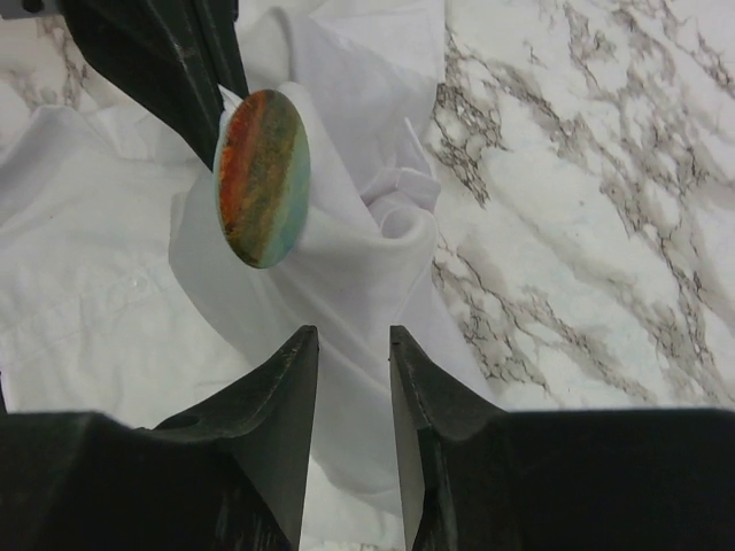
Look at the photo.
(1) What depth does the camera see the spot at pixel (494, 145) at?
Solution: 38.6 centimeters
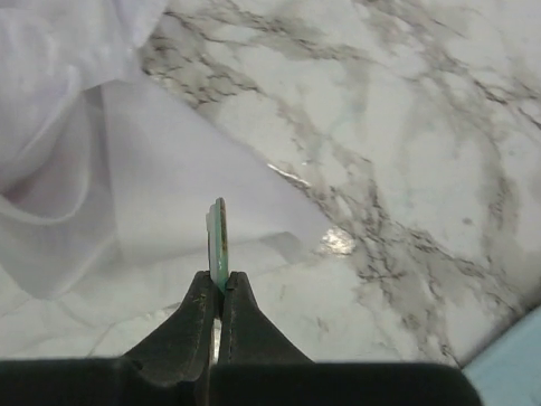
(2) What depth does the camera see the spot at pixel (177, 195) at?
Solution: 26.8 centimeters
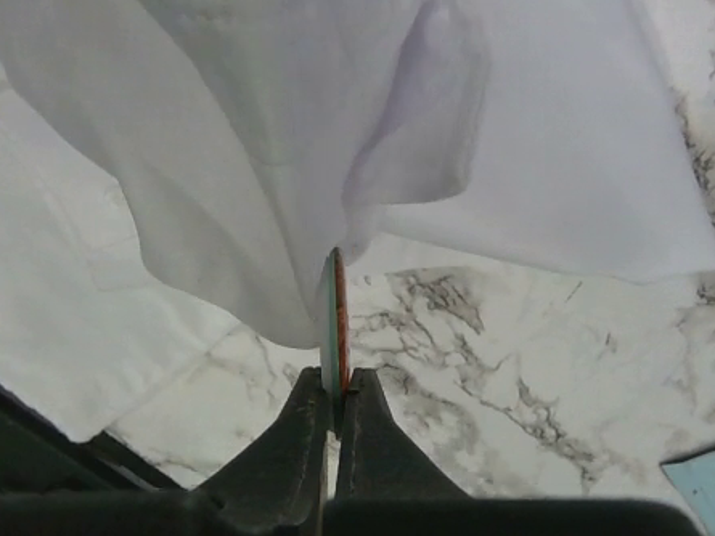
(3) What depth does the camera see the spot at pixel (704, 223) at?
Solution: 26.5 centimeters
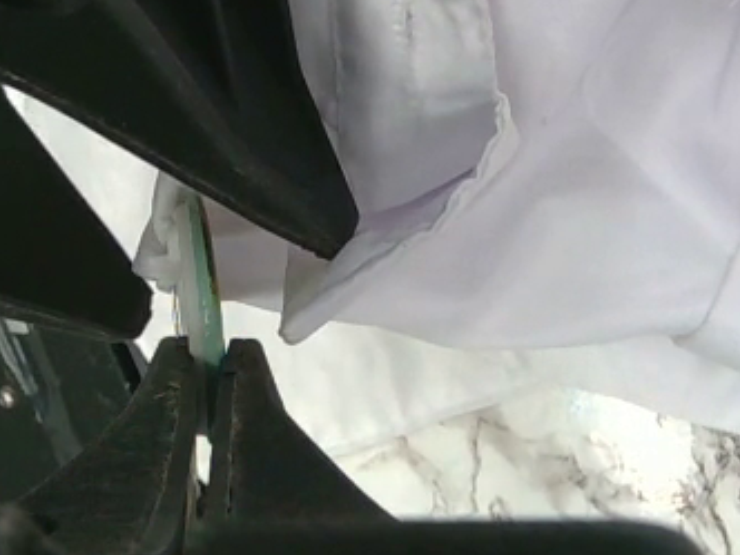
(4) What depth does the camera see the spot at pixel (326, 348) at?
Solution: 33.9 centimeters
